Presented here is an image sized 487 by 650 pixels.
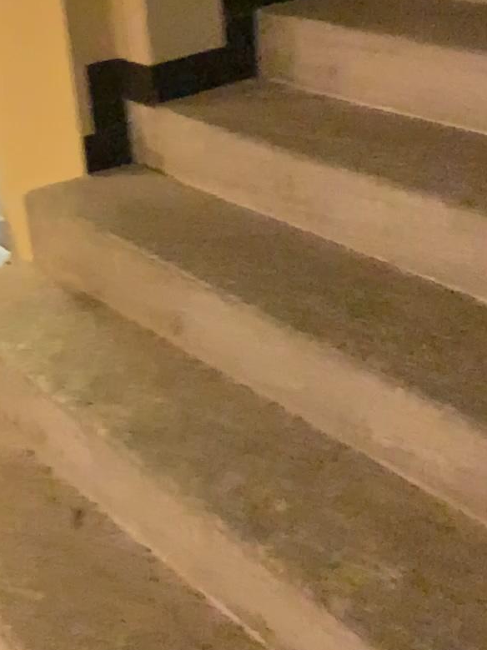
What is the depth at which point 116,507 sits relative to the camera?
2274 mm

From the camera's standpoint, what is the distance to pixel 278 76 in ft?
9.95

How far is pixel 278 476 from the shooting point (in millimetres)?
2114

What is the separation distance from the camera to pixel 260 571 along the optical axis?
75.9 inches

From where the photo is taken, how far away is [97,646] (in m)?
2.01

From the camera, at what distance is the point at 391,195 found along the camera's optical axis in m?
2.40

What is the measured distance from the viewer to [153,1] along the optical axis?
2940 mm

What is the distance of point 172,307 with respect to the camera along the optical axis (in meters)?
2.54

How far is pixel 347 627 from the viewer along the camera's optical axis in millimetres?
1772

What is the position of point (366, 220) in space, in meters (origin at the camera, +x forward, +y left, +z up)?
(2.46, -0.22, 0.19)
